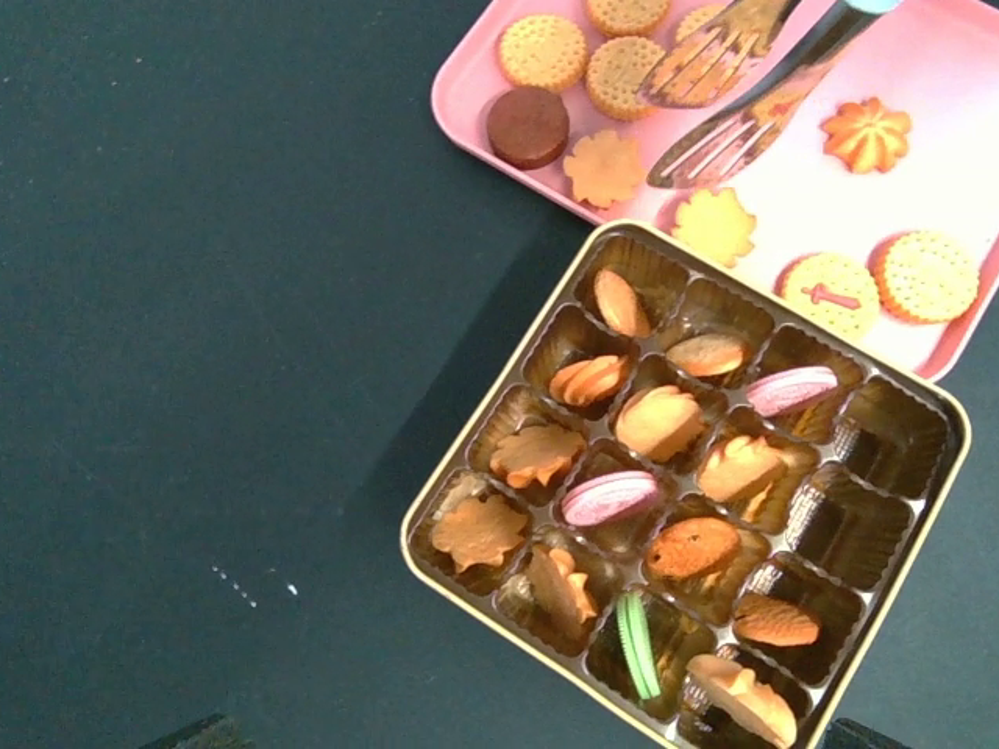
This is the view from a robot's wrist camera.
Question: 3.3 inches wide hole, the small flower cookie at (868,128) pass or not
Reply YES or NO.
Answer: YES

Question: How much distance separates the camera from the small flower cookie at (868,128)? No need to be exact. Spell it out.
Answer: fourteen inches

